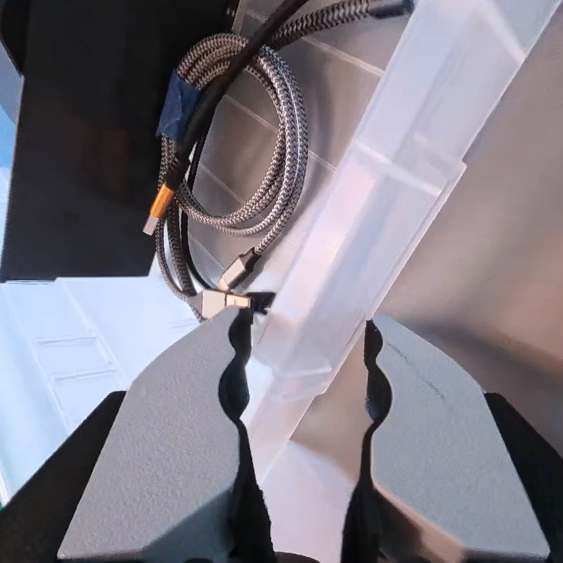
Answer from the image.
- Range to the spot at (29, 45)? Give it in centimetres.
= 16.1
- For the log: distance between the spot at (368, 556) and the spot at (109, 334)? Give it in centimetres.
= 17.1
- How much distance separates the camera from the spot at (359, 431)? Give it in centimetres.
= 15.2
- Distance from camera: which is greater, the spot at (368, 556) or the spot at (172, 253)?
= spot at (172, 253)
- Between the spot at (196, 136) and the spot at (109, 334), which is further from where the shot was taken?
= spot at (109, 334)
- What's the depth to the spot at (477, 325)? Give it in centimetres.
= 12.6
- If I drew a straight line from the spot at (359, 431) to the spot at (29, 45), how long would it be? Give it in centimetres.
= 17.6
